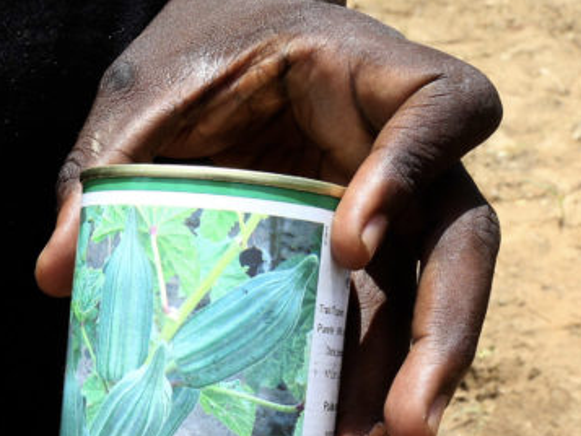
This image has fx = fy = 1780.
1. How far are the can rim seen at 207,176 and the metal can seen at 200,371 from each other in centimeters?
4.9
2. Say the depth of the can rim seen at 207,176. Use centimeters.
43.9
